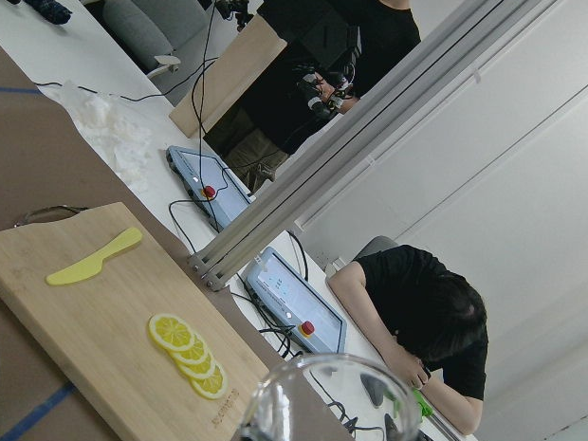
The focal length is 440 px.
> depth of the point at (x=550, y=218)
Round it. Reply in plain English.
The camera is 8 ft from the point at (x=550, y=218).
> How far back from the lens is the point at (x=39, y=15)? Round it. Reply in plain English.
That's 4 ft.
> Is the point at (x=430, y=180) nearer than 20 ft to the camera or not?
yes
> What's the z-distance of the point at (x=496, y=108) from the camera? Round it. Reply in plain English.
7 ft or so.
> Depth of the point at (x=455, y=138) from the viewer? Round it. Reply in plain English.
Roughly 8 ft from the viewpoint.
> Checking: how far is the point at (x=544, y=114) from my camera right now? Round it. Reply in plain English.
7 ft from the camera.
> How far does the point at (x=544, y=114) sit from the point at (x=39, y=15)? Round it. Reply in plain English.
Looks like 7 ft.
